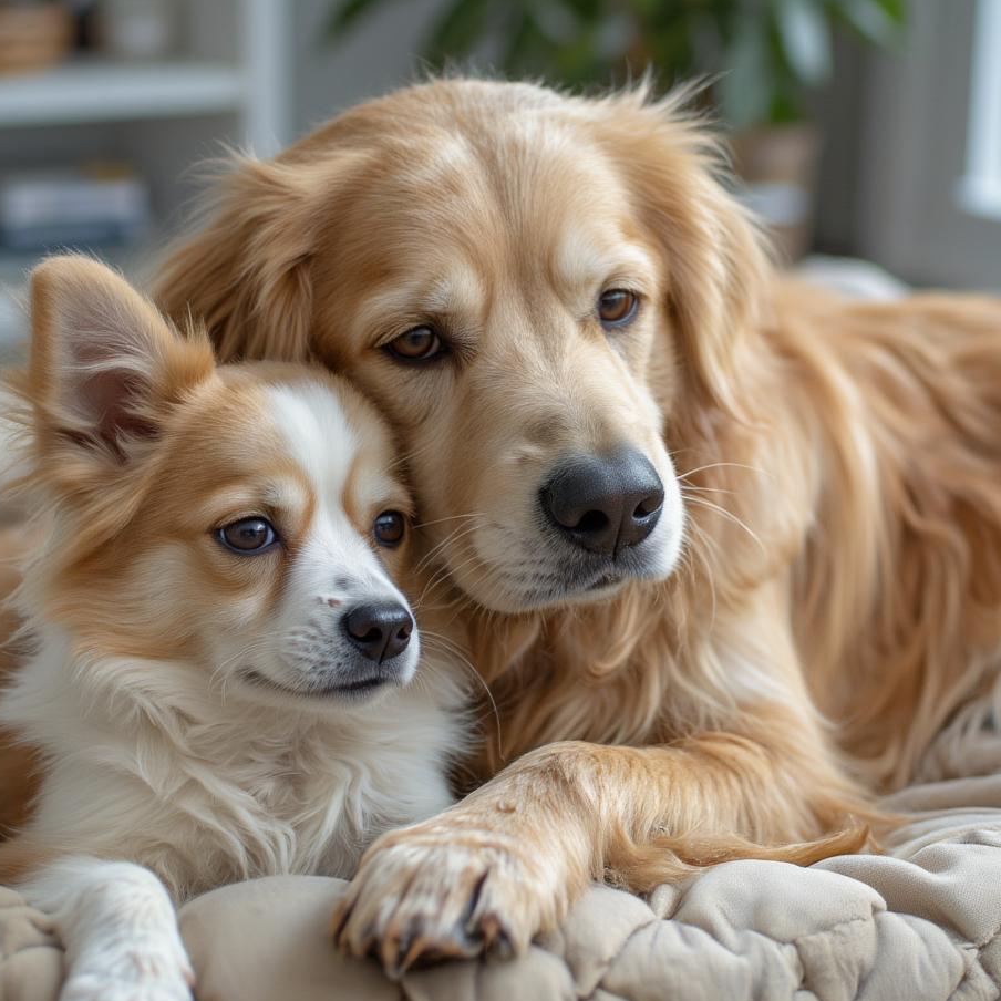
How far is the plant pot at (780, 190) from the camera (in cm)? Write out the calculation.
Endpoints: (772, 124), (789, 262)
Actual size ≈ 32.4 cm
Size in pixels = √((789 − 772)² + (262 − 124)²) = 139 px
Focal length ≈ 1450 px
Distance = focal length × actual size / size in pixels = 1450 × 32.4 / 139 = 338.0 cm
